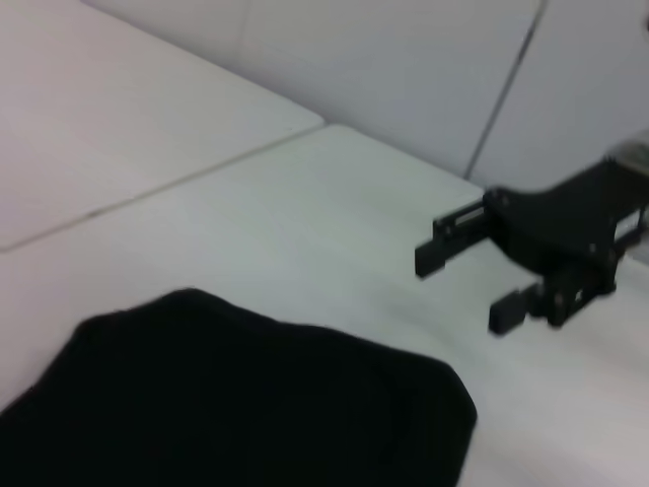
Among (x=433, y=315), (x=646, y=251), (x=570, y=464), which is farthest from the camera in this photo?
(x=646, y=251)

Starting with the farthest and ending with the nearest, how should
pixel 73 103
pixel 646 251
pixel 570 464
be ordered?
pixel 646 251, pixel 73 103, pixel 570 464

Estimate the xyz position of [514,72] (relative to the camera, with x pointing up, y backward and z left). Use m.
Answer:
(0.219, -0.781, -0.247)

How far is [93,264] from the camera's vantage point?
1.409ft

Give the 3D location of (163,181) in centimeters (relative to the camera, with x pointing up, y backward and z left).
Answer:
(6.0, -56.5, 14.0)

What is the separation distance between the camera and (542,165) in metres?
0.809

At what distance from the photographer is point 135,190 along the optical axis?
1.753 ft

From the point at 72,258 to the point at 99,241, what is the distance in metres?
0.030

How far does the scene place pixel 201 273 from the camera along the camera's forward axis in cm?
46.0

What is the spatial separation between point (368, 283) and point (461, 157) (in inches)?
15.23

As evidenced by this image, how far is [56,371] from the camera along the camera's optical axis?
0.335 meters

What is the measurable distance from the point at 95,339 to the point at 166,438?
0.266ft

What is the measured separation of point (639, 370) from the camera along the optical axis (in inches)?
21.39

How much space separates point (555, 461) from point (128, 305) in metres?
0.295

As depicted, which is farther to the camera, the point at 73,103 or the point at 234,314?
the point at 73,103

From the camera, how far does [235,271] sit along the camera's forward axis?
477mm

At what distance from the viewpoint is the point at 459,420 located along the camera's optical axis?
1.308 feet

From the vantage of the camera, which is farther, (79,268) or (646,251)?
(646,251)

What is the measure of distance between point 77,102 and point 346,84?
372 millimetres

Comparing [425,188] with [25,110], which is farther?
[425,188]

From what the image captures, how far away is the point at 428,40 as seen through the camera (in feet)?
2.644

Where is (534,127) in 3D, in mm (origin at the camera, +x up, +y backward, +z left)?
(153, -795, -278)

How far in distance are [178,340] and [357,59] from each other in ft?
1.905
